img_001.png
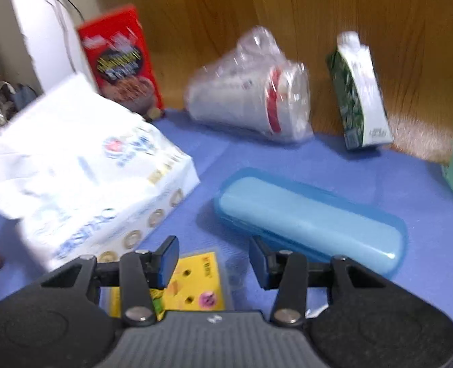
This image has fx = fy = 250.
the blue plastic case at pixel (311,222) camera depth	14 cm
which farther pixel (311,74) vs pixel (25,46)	Pixel (25,46)
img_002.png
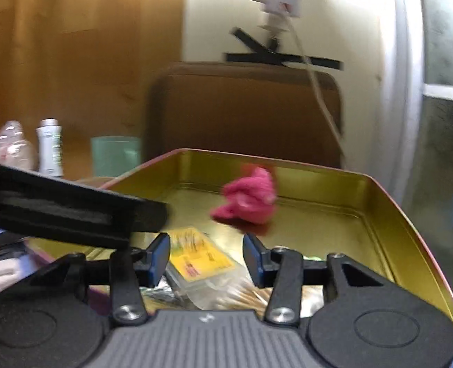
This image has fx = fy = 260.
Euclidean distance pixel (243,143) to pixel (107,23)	37 cm
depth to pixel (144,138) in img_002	49 cm
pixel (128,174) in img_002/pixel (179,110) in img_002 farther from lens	Pixel (179,110) in img_002
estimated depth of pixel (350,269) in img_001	8 cm
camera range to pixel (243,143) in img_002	48 cm
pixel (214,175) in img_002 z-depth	43 cm
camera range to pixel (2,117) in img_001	48 cm
